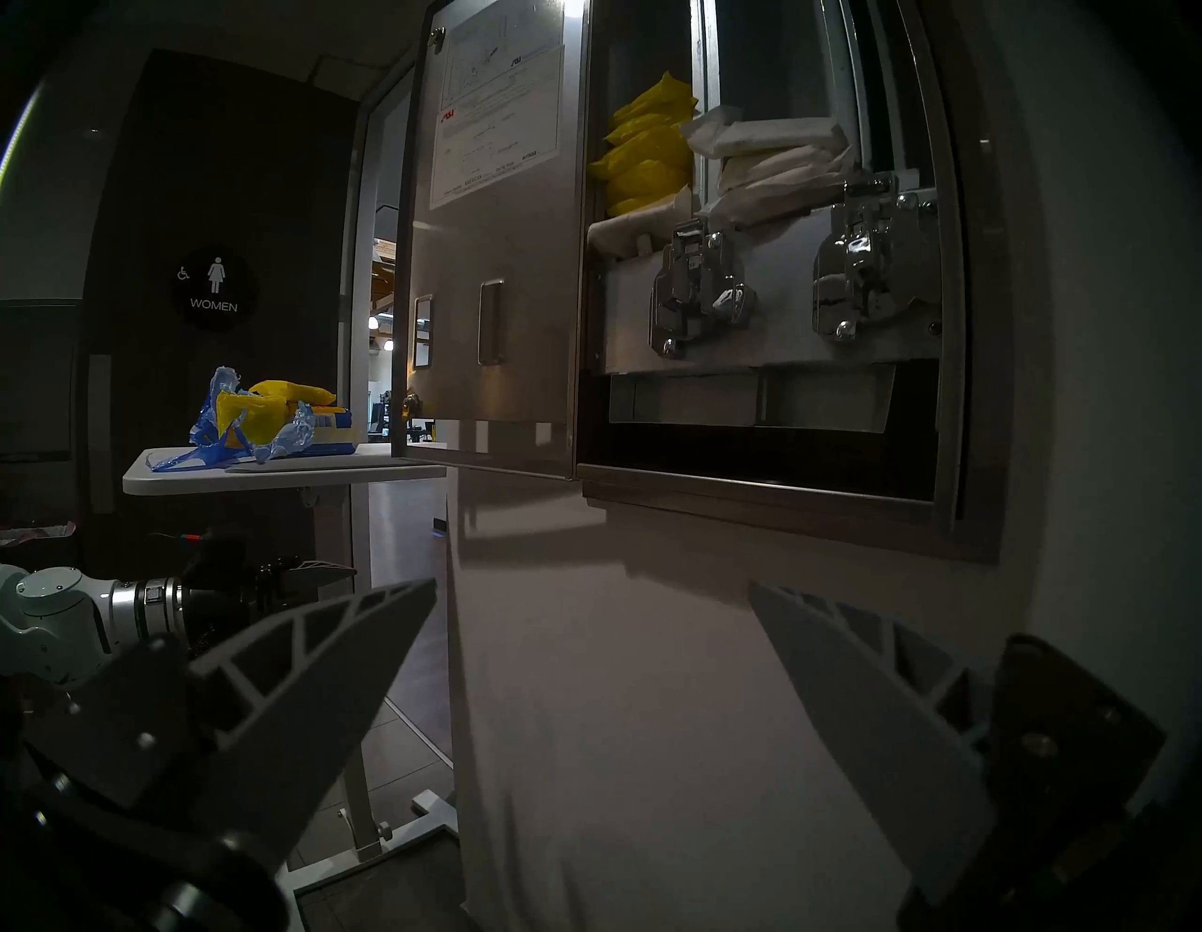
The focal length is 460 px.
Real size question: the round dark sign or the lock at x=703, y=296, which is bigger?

The round dark sign.

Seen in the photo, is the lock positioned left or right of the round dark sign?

Right.

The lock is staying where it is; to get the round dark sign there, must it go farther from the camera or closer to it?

Closer.

